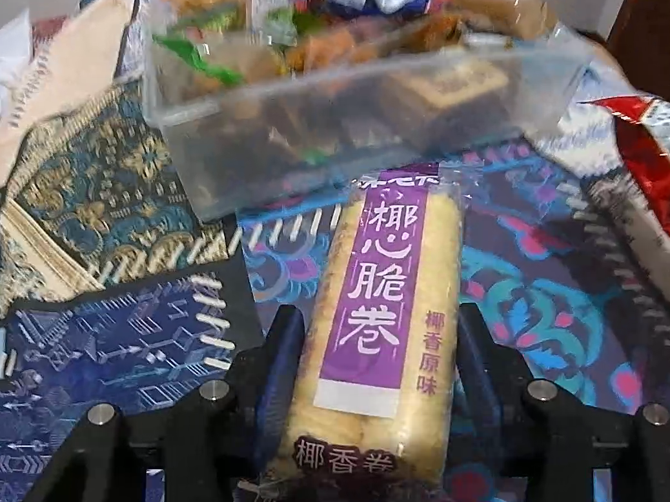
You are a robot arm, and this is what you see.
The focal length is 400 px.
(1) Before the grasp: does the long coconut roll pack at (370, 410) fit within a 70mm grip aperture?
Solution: Yes
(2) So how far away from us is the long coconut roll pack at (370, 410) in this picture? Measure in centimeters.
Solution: Roughly 9cm
